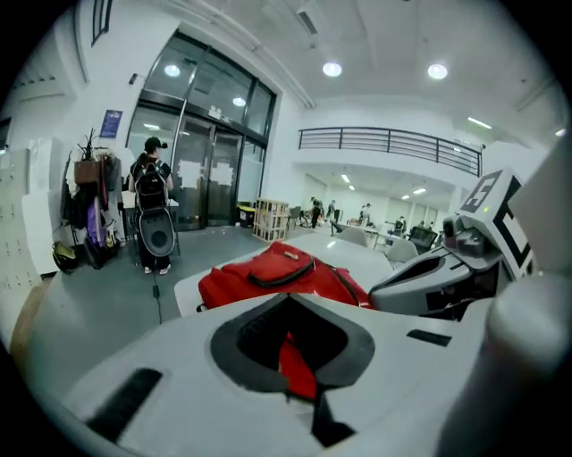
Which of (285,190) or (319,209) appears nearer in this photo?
(285,190)

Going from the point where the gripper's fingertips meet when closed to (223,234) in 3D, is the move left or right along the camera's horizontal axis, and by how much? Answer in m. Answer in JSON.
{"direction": "left", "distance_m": 1.363}

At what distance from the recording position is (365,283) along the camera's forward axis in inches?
19.52

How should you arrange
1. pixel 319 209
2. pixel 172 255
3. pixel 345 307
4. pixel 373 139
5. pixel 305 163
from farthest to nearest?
pixel 319 209 > pixel 305 163 > pixel 373 139 > pixel 172 255 > pixel 345 307

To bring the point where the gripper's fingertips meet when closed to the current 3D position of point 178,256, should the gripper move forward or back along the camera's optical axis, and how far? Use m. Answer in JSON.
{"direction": "forward", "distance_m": 1.496}

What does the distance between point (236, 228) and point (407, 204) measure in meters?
6.120

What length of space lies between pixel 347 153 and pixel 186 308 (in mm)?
4785

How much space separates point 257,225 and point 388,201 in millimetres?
5039

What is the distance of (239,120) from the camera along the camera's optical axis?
2846 millimetres

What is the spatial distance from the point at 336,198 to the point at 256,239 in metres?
4.282

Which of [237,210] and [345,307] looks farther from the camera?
[237,210]

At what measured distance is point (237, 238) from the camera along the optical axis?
107.59 inches

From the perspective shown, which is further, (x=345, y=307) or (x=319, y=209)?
(x=319, y=209)

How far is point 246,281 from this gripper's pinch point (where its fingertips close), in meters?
0.157

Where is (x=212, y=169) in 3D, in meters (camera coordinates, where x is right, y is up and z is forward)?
(-1.674, 1.359, 2.732)

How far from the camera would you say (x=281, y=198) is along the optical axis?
4.486 metres

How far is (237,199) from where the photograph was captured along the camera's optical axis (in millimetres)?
3491

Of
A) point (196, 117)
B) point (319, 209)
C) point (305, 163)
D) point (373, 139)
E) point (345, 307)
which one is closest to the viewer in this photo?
point (345, 307)

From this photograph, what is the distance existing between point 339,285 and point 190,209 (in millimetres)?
3176

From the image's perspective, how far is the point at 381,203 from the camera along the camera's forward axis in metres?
4.716

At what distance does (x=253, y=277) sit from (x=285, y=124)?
4.888m

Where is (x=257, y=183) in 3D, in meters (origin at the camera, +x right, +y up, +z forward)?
(-0.851, 1.388, 4.006)

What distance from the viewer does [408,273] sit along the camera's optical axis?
120 millimetres

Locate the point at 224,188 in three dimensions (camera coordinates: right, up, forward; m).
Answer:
(-1.517, 0.991, 3.146)

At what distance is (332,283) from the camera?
33.3 cm

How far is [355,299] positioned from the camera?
31.3 centimetres

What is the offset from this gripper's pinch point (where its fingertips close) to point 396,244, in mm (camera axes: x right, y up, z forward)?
(1308, -135, 1226)
